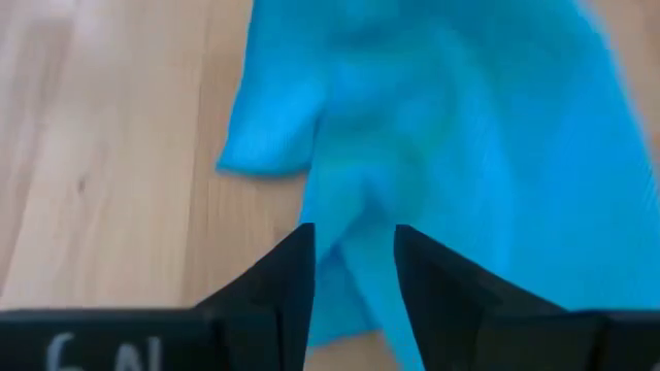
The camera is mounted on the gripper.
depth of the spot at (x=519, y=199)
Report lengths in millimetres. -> 167 millimetres
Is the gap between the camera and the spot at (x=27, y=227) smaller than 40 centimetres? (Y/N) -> Y
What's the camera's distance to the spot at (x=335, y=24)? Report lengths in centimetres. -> 19.8 centimetres
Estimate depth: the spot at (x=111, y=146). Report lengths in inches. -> 7.9 inches
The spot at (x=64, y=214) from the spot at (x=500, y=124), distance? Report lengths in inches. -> 9.7 inches
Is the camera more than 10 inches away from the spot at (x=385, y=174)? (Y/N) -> N
